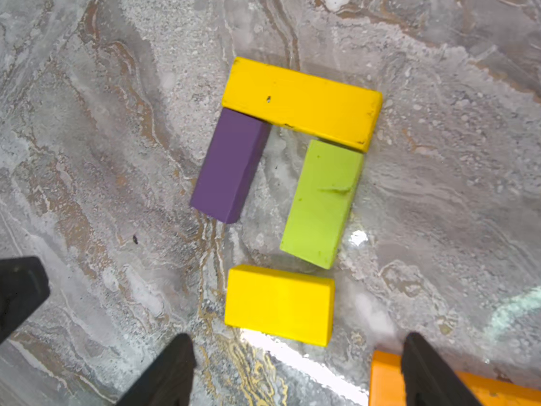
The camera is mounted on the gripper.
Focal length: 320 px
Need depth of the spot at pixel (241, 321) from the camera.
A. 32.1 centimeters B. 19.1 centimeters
B.
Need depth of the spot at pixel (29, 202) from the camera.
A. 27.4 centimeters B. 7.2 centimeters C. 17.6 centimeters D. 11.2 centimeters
A.
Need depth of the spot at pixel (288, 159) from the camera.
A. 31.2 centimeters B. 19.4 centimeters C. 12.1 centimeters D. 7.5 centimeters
B.
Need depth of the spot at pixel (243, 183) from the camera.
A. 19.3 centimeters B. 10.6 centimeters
A.
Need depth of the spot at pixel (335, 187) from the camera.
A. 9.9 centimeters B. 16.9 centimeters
B.
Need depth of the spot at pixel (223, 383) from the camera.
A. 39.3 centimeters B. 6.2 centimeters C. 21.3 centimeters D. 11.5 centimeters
C.
